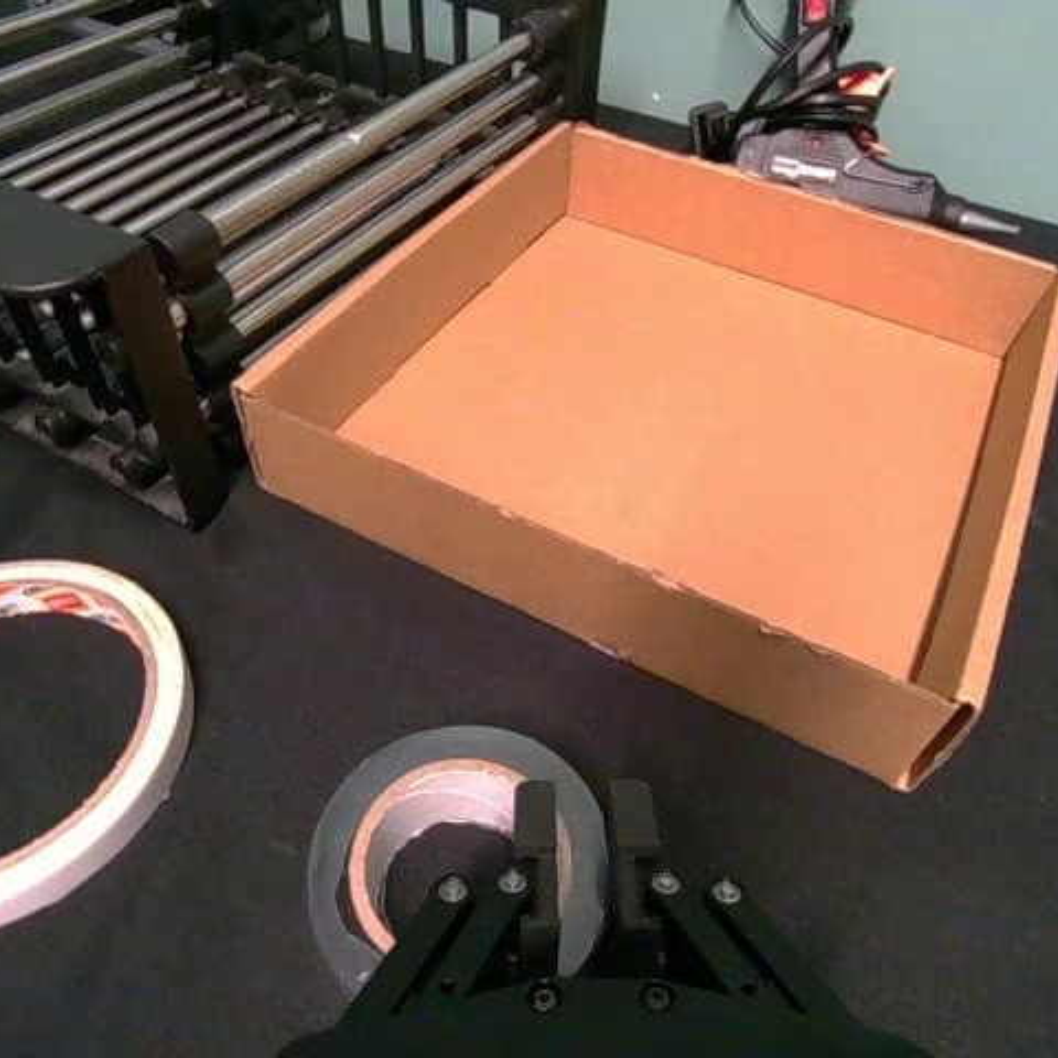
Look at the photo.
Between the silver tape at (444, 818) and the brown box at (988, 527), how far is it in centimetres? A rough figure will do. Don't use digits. sixteen centimetres
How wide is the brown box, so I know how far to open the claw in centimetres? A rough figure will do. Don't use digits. twenty centimetres
